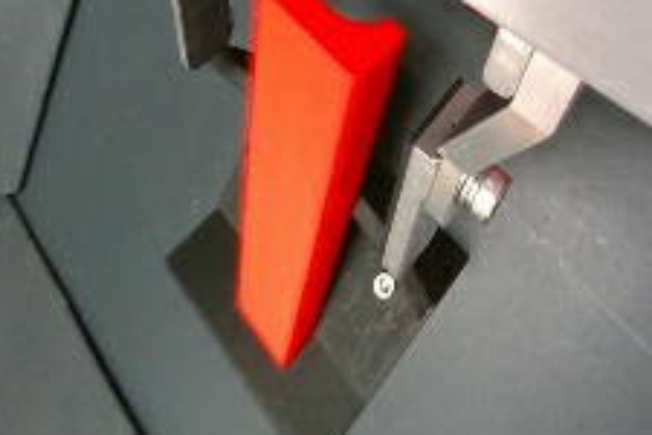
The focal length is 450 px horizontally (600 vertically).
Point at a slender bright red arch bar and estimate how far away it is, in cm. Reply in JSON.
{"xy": [320, 82], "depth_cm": 12.3}
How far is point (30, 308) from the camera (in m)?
0.361
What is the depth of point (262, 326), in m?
0.231
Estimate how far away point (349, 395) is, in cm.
23.5
